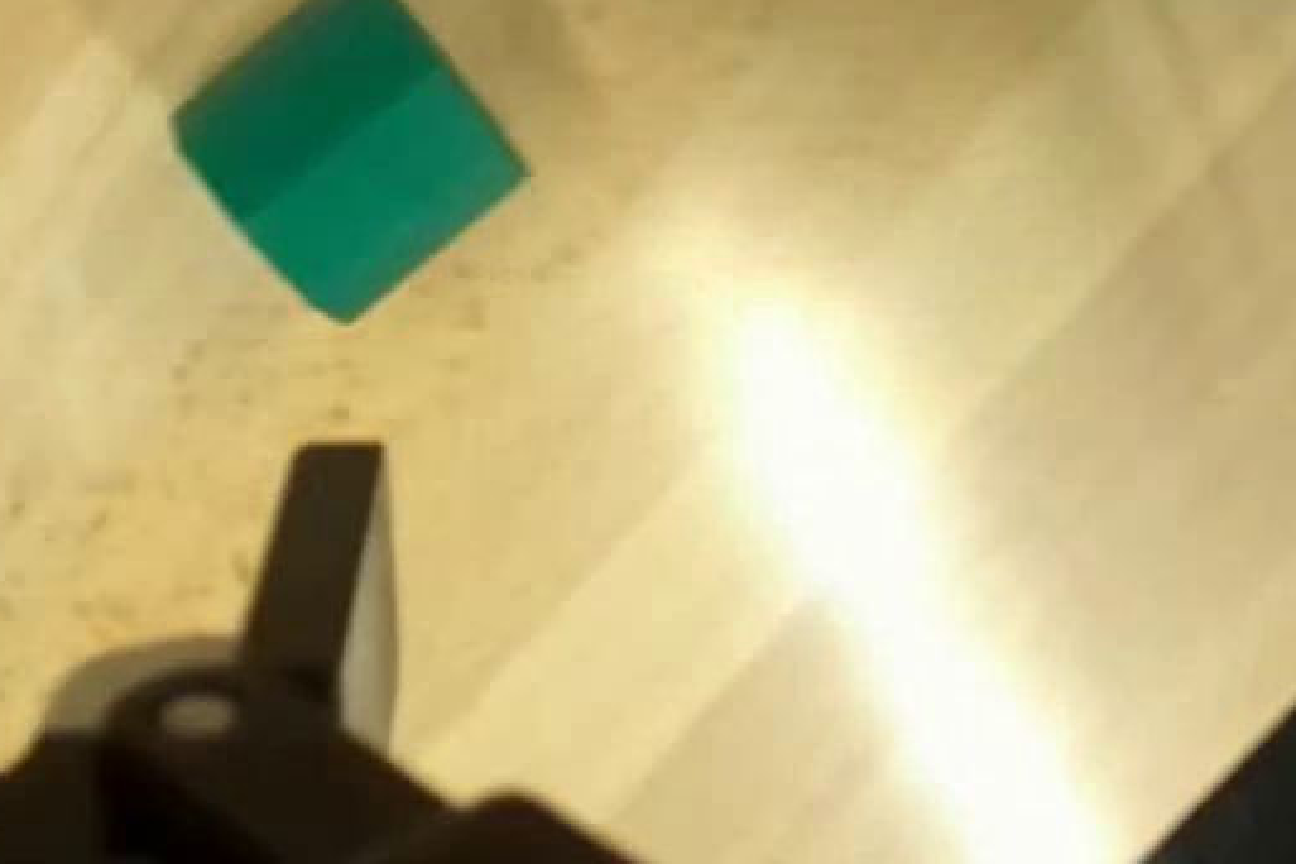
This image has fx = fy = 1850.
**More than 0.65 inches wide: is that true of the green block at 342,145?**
Yes

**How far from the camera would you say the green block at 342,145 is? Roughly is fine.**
Estimated at 27 centimeters.

